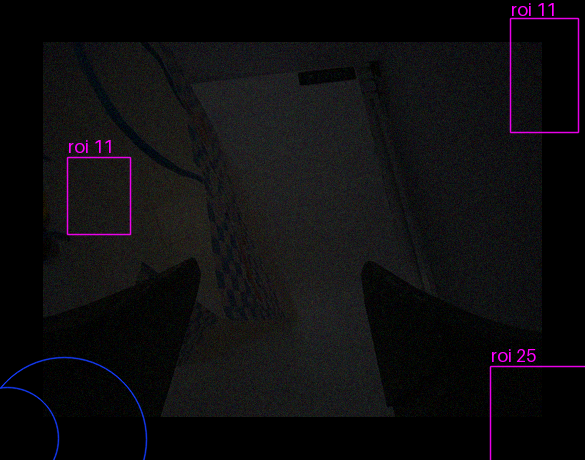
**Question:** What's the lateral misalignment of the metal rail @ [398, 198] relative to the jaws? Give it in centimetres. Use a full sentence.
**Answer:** The sideways correction needed to align the end effector with the metal rail @ [398, 198] is 18.3 cm right.

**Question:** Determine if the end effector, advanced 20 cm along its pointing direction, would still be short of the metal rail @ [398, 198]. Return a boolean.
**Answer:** True

